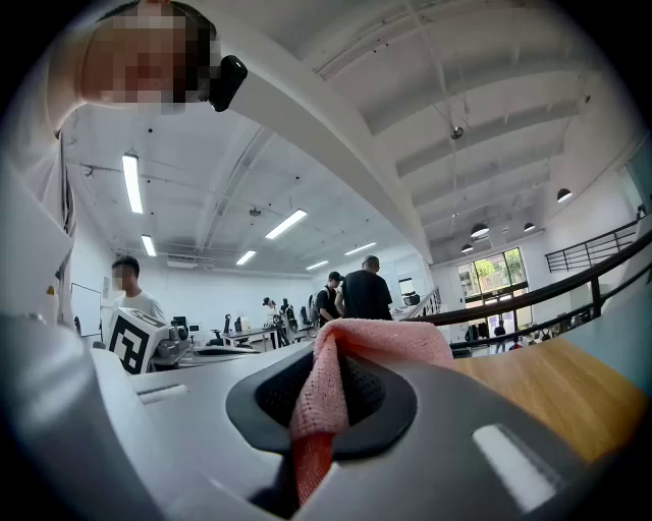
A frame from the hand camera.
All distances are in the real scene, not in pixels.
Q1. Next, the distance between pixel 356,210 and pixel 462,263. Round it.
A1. 5.8 meters

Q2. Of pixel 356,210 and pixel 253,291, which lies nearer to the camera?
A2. Pixel 356,210

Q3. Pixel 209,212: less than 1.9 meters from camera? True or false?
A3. False

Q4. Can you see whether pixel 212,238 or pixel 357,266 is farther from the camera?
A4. Pixel 357,266

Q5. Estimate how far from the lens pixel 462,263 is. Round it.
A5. 5.8 meters

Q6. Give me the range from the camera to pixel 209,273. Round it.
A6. 5.2 meters

